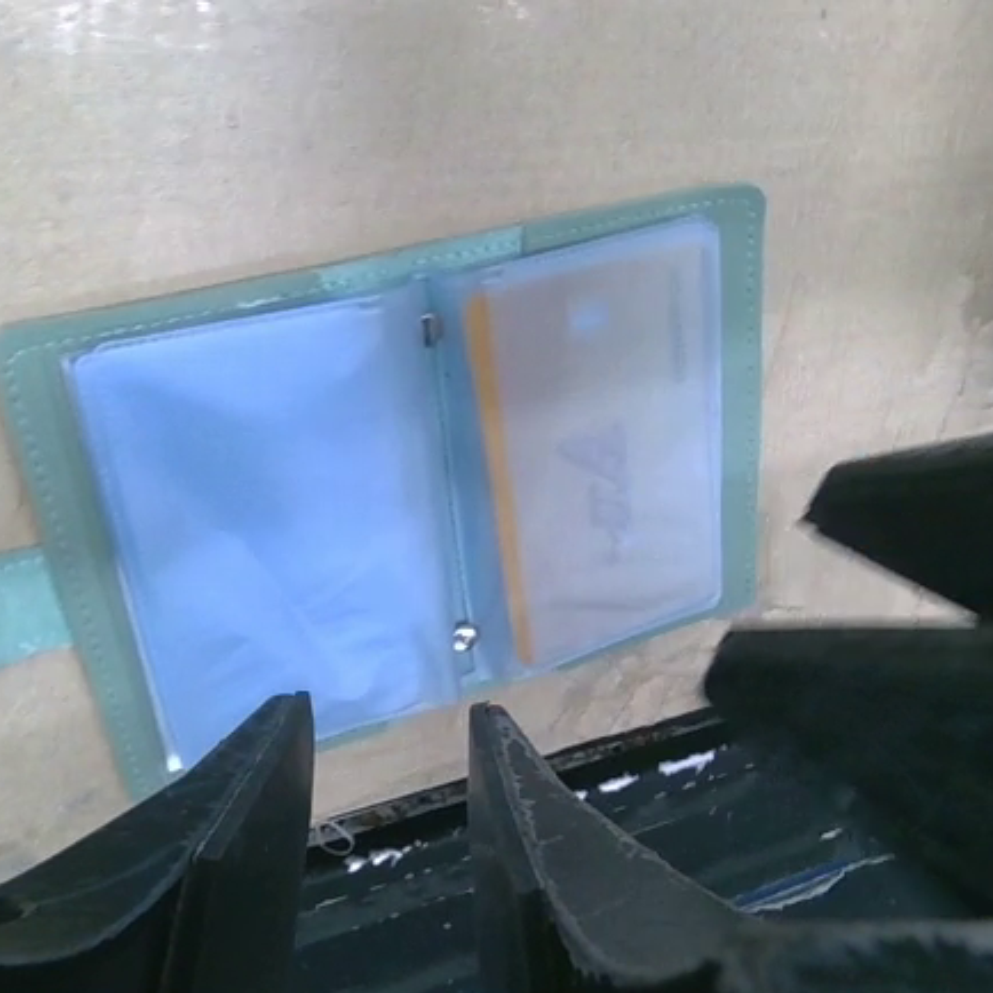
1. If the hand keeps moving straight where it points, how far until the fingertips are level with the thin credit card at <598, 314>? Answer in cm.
9.7 centimetres
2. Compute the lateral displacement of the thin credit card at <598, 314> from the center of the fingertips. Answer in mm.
right by 42 millimetres
